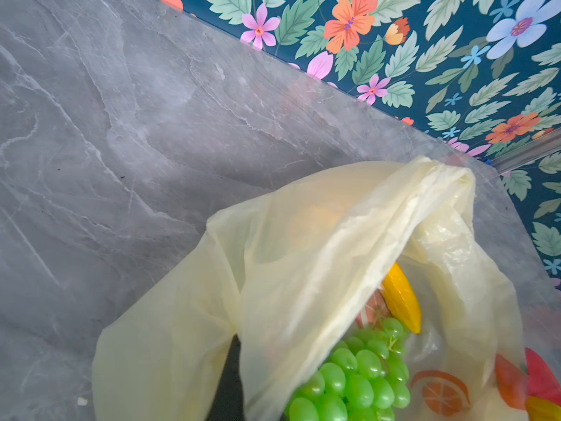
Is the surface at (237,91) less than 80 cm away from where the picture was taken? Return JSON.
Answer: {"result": true}
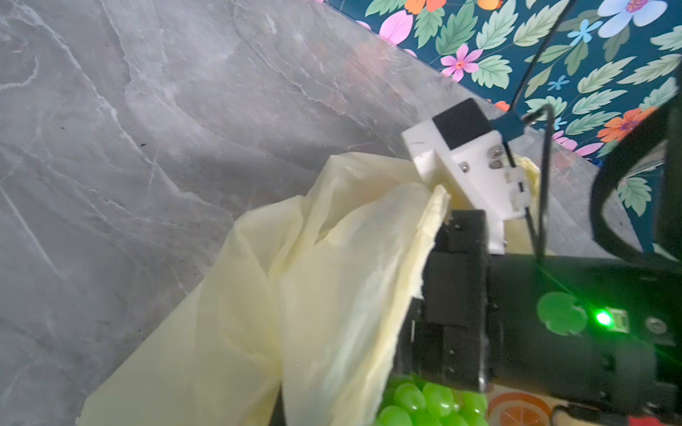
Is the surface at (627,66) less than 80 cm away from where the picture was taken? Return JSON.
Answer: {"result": true}
